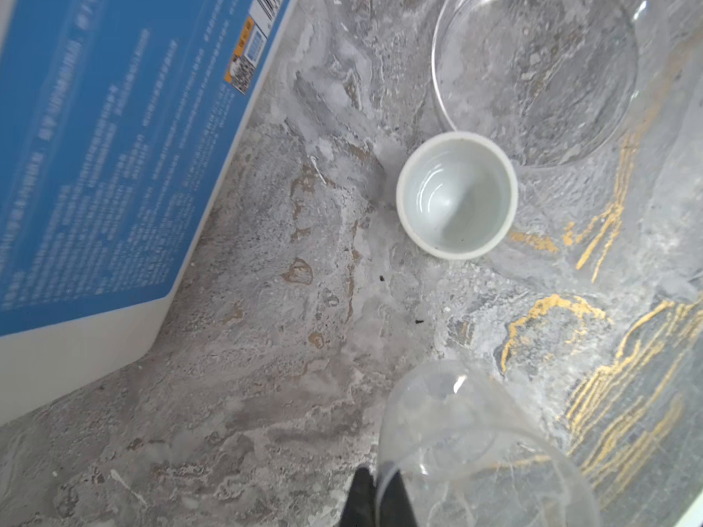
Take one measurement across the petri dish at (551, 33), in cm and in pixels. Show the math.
Real size ≈ 10.0 cm
Edges: (432, 48), (667, 48)
Size in the image = 667 − 432 = 235 px
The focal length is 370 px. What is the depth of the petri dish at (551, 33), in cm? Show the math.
Distance = focal length × real size / size in the image = 370 × 10.0 / 235 = 15.7 cm
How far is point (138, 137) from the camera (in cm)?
12.7
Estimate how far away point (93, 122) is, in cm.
10.9
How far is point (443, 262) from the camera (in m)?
0.180
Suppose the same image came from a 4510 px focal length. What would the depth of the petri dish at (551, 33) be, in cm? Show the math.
Distance = focal length × real size / size in the image = 4510 × 10.0 / 235 = 191.9 cm
